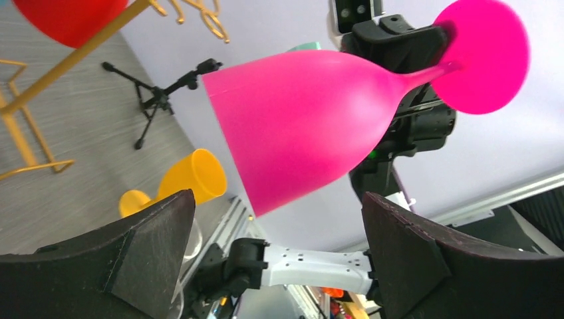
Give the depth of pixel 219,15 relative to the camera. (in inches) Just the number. 26.9
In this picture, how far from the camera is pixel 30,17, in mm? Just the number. 274
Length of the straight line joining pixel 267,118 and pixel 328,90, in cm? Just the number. 3.2
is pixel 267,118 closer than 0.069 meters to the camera nope
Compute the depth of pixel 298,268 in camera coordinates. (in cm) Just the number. 49.8
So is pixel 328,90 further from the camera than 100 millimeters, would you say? yep
